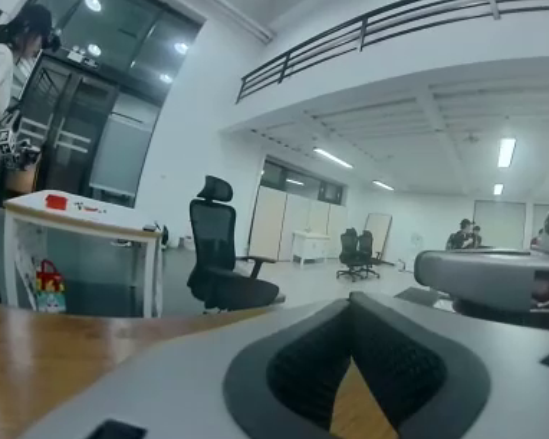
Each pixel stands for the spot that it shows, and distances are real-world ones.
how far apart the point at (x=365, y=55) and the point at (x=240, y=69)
3.09 m
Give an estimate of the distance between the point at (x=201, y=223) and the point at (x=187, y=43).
3.96 m
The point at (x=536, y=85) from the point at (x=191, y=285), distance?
3.11 m
